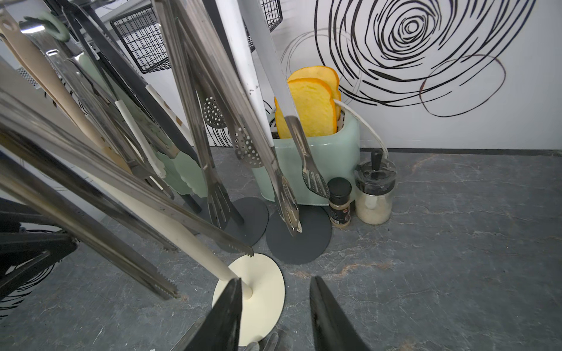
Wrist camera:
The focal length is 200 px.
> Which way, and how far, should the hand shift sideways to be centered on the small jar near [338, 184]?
Probably 10.5 centimetres right.
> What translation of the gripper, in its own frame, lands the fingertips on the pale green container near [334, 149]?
Go 9.6 centimetres right, 2.3 centimetres down and 24.8 centimetres forward.
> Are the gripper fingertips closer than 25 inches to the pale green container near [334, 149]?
Yes.
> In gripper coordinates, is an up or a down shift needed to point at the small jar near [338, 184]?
To aim directly at the small jar near [338, 184], the end effector must shift, in its own frame, down.
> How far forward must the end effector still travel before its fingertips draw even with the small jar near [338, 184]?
Close to 22.9 centimetres.
